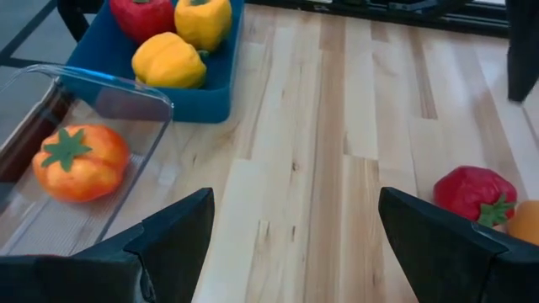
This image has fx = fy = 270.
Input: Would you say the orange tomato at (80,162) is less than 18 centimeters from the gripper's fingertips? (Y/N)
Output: N
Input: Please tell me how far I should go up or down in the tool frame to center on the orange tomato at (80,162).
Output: 3.5 centimeters down
